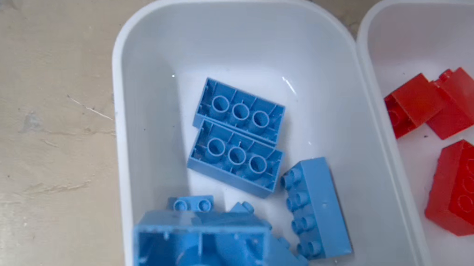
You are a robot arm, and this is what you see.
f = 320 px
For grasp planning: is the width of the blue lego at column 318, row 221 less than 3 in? yes
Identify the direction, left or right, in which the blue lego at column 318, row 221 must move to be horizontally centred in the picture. left
